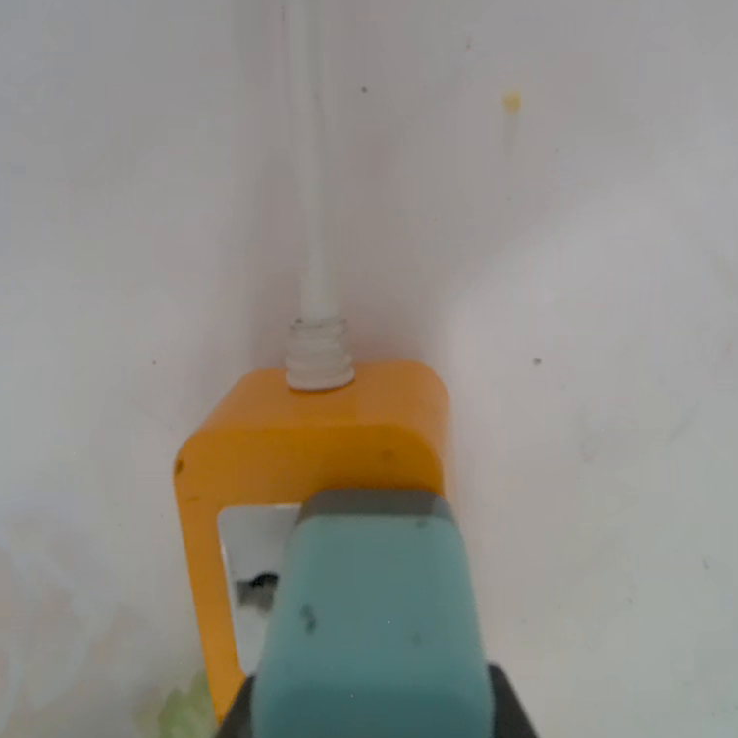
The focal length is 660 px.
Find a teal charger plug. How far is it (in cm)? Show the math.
Position in the image: (371, 690)
Edges: (252, 686), (492, 686)
Apparent size = 492 − 252 = 240 px
Real size ≈ 2.6 cm
Distance from the camera = focal length × real size ÷ apparent size = 660 × 2.6 ÷ 240 = 7.2 cm
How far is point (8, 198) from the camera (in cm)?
16.6
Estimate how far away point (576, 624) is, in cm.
16.7
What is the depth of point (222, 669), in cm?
12.4
